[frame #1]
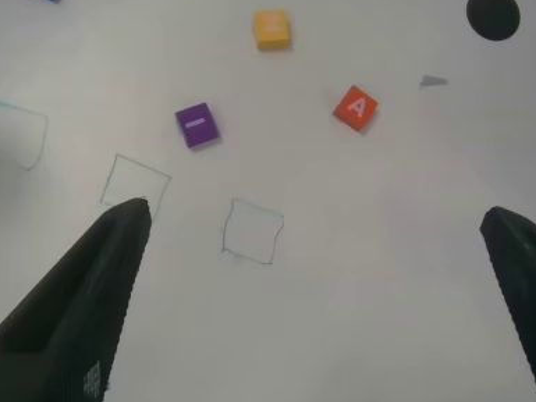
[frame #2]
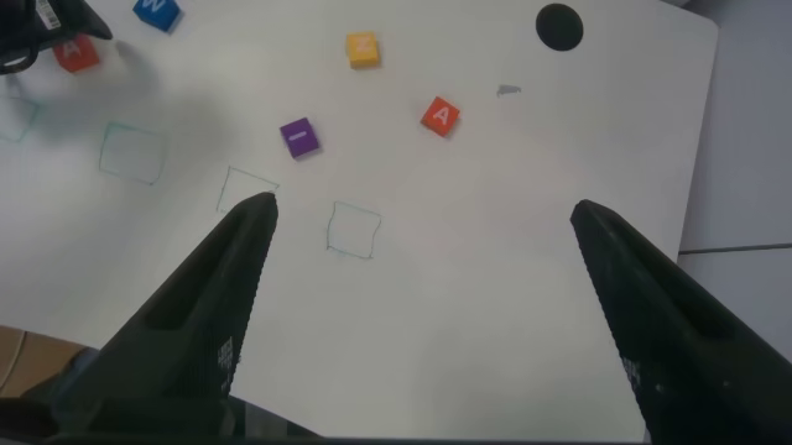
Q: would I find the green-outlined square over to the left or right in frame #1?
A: left
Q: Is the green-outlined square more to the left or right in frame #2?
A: left
